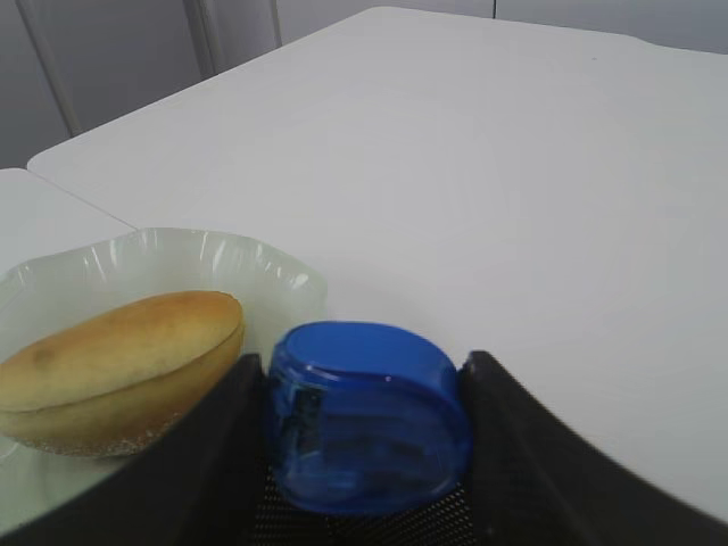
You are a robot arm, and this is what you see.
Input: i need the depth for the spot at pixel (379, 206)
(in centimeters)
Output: 44.7 cm
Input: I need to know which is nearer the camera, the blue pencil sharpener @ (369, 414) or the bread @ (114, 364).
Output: the blue pencil sharpener
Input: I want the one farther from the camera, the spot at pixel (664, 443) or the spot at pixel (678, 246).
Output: the spot at pixel (678, 246)
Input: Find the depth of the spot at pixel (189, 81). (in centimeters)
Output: 127.5 cm
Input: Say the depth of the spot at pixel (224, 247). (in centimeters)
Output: 33.9 cm
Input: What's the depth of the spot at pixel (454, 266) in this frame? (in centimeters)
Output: 37.9 cm
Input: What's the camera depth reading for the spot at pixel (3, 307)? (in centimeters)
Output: 31.0 cm
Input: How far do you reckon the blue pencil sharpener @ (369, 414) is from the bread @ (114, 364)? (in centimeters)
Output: 19.1 cm
